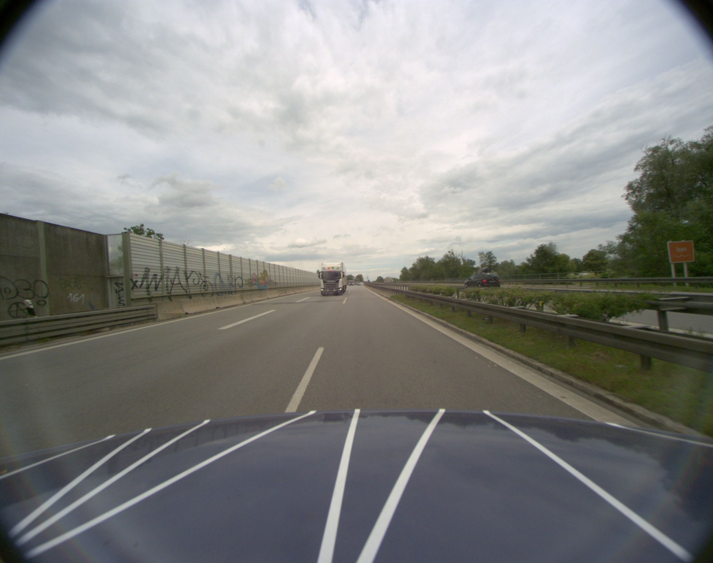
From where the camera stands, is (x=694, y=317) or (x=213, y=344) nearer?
(x=694, y=317)

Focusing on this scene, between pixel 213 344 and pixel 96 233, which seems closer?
pixel 213 344

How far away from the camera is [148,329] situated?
1025 centimetres

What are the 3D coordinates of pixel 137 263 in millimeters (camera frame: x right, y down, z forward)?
(-10849, -1004, 12295)

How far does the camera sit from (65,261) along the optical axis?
1017 cm

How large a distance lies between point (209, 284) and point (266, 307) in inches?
183

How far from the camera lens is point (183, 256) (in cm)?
1570

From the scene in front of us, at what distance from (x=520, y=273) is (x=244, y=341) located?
50.6 metres

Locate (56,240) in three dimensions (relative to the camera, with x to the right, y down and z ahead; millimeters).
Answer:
(-11909, -1722, 9905)

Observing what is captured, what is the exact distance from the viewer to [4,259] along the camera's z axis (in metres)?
8.30

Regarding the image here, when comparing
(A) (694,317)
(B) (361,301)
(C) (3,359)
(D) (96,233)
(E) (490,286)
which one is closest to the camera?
(A) (694,317)

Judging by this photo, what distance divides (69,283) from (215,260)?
9280 mm

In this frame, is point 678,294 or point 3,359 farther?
point 678,294

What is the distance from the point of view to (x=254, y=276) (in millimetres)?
26544

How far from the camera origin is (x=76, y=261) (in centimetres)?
1060

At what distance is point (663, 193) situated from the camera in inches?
1242

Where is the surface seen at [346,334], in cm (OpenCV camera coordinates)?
(-36, 158, 792)

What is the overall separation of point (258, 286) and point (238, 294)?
191 inches

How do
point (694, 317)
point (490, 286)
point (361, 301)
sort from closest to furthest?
point (694, 317)
point (361, 301)
point (490, 286)

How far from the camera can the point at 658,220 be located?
1876 cm

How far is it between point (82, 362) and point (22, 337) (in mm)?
3198

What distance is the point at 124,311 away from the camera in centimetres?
1009

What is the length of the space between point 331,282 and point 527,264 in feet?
124
